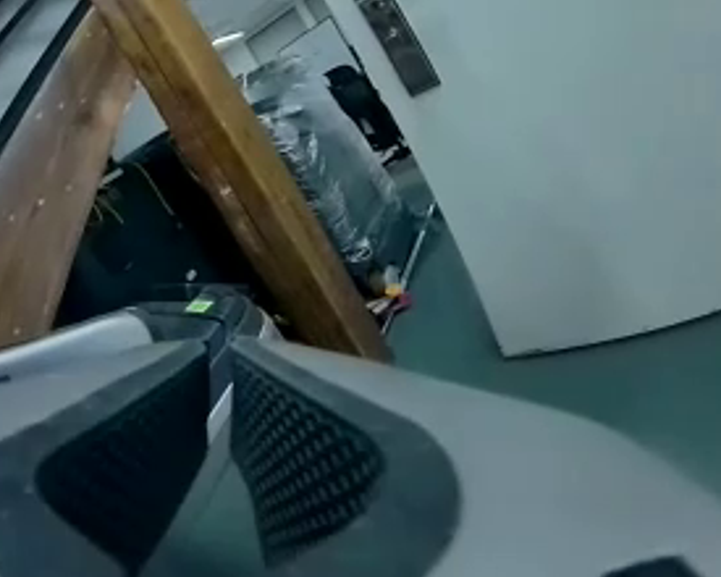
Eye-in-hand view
Q1. Which sits closer to the camera, pixel (329, 218) or the spot at pixel (389, 32), in this frame?
A1. The spot at pixel (389, 32) is nearer the lens.

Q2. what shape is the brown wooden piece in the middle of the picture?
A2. it's a long, straight beam with flat sides.

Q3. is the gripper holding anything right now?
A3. no, there's nothing to be seen held between its fingers.

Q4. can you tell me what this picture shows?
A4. it's a tilted indoor view past a gripper's two textured fingers, with wooden beams, something wrapped in clear plastic, a pale flat panel and a greenish floor.

Q5. Please give distance of pixel (329, 218) from pixel (85, 287). A rough figure will do.
A5. 0.90 m or so.

